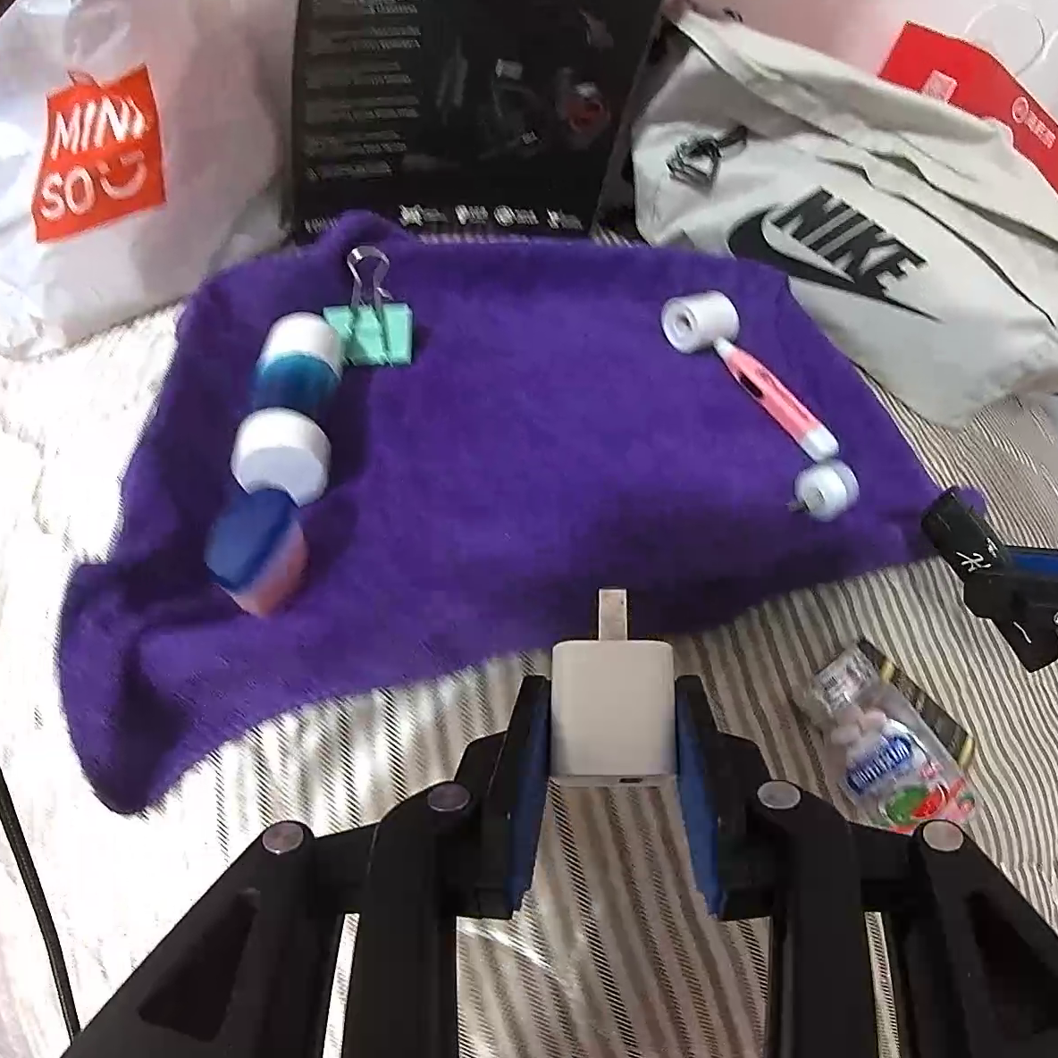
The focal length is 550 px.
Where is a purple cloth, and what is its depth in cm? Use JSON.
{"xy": [529, 434], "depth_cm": 22.9}
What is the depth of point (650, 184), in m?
0.315
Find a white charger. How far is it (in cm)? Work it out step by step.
Position in the image: (614, 707)
Endpoints: (550, 687), (674, 687)
Apparent span = 674 − 550 = 124 px
True span ≈ 2.5 cm
Distance = focal length × true span ÷ apparent span = 550 × 2.5 ÷ 124 = 11.1 cm
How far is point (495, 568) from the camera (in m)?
0.192
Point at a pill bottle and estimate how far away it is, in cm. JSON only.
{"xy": [891, 738], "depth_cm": 16.2}
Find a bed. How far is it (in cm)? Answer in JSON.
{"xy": [1020, 738], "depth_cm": 21.1}
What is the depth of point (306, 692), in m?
0.147
